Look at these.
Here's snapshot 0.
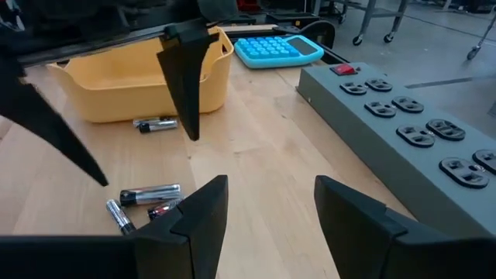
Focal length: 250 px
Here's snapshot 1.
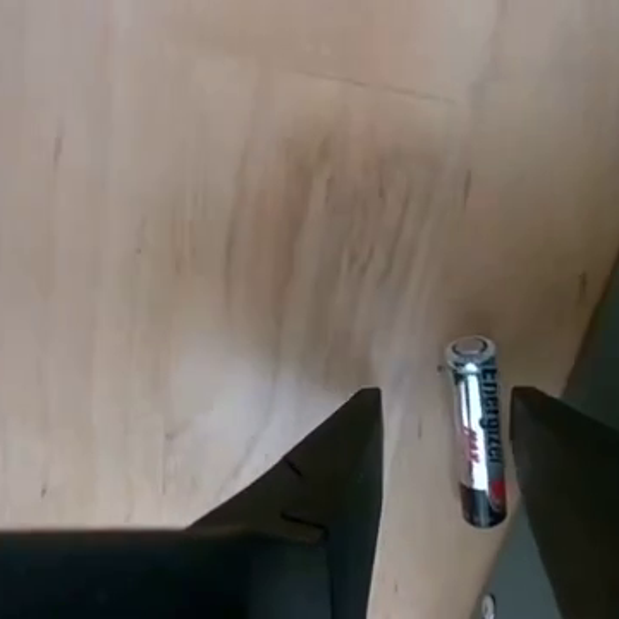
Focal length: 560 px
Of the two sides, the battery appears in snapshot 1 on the right.
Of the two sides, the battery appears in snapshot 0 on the left.
